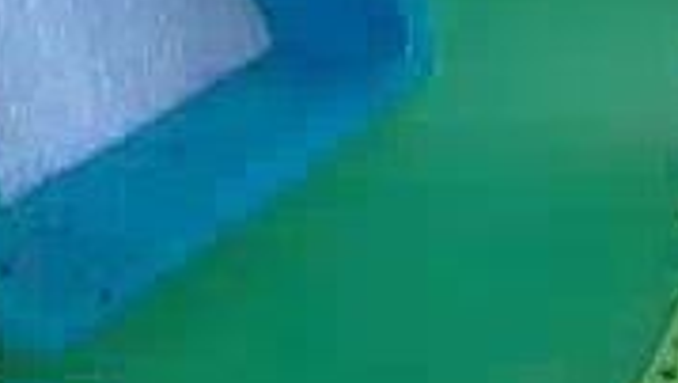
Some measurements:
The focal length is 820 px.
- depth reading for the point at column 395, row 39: 404 mm
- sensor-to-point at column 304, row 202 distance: 498 mm
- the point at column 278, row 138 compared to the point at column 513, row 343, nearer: the point at column 278, row 138
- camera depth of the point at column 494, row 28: 630 mm
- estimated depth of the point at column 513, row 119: 651 mm
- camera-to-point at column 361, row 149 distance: 528 mm
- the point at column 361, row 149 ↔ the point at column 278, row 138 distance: 182 mm
